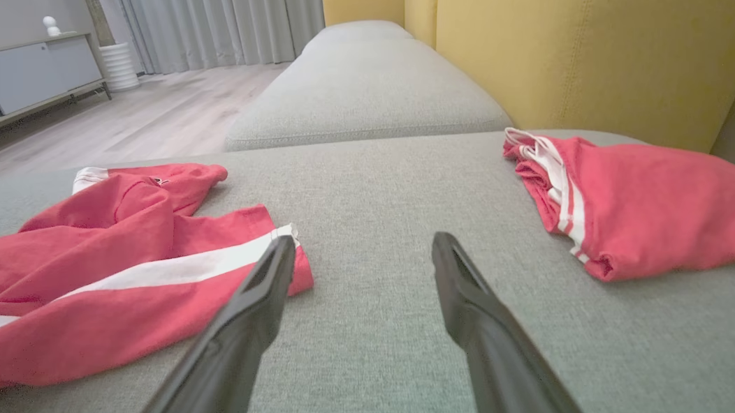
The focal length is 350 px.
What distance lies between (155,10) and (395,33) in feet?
9.366

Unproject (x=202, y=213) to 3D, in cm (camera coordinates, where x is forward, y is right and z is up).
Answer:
(29.2, -14.2, -0.6)

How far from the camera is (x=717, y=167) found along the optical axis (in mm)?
275

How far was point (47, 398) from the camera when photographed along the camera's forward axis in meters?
0.164

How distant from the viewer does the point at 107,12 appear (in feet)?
9.936

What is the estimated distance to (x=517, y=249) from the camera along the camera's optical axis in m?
0.237

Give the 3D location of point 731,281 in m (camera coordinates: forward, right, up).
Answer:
(0.207, 0.226, -0.046)

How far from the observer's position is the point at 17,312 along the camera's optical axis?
17.6 cm

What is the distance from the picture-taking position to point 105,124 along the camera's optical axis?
79.75 inches

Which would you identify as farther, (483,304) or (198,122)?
(198,122)

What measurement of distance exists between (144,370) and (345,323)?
109 mm

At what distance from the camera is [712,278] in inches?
8.25

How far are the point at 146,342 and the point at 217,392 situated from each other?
15.9 centimetres

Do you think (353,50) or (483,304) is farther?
(353,50)

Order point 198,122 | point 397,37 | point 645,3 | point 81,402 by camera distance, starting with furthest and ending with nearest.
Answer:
point 198,122
point 397,37
point 645,3
point 81,402

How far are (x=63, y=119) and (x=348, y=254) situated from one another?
2.968 m

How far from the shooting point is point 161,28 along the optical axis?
3.354 m

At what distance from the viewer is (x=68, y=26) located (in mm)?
2539

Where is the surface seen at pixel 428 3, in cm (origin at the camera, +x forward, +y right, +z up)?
(156.8, 27.4, 91.6)

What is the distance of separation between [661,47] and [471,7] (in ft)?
1.862

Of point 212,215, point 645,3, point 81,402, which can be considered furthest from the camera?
point 645,3

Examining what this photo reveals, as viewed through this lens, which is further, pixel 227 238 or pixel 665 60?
pixel 665 60
